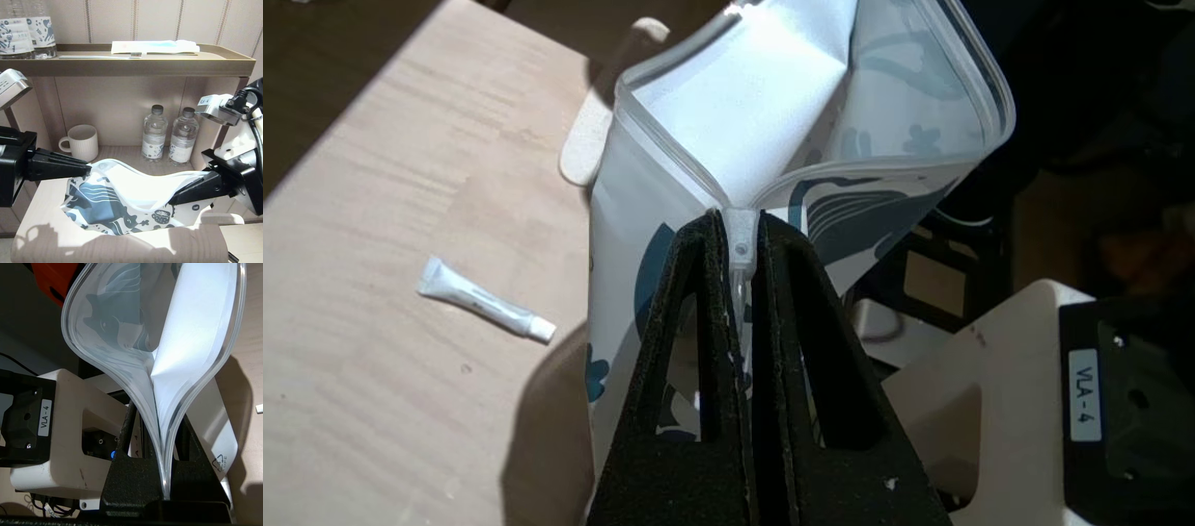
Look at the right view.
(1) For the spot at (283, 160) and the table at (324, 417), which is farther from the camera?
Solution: The farther one is the spot at (283, 160).
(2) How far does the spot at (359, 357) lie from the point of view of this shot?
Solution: The spot at (359, 357) sits about 30.4 centimeters away.
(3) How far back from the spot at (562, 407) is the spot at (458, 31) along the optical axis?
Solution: Around 8.8 centimeters deeper.
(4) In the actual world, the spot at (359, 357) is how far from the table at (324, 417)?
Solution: About 3.1 centimeters apart.
